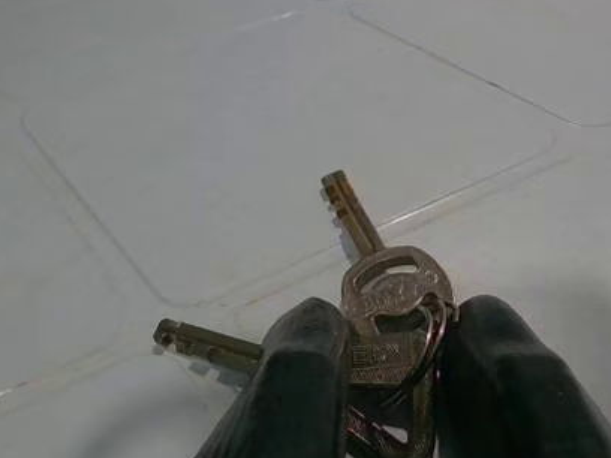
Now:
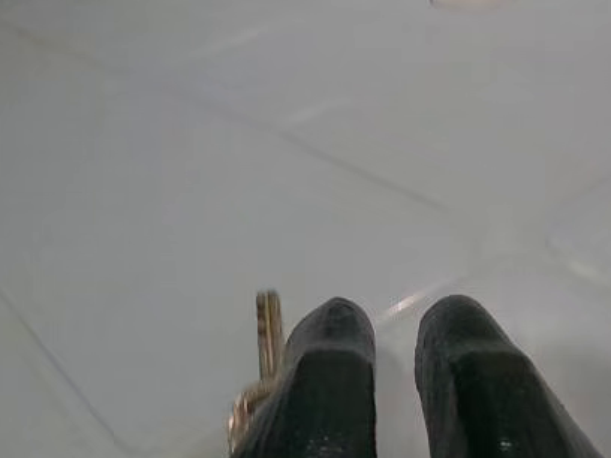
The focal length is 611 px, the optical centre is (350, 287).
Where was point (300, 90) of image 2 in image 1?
out of view
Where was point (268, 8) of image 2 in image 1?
out of view
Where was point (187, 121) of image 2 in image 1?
out of view
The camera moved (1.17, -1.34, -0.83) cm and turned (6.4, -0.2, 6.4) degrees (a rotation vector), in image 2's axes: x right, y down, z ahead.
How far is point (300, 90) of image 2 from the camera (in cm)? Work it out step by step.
Same point in image 1: out of view, so can't triangulate
Depth ≈ 23.6 cm
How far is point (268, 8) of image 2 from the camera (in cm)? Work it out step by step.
Same point in image 1: out of view, so can't triangulate
Depth ≈ 32.5 cm
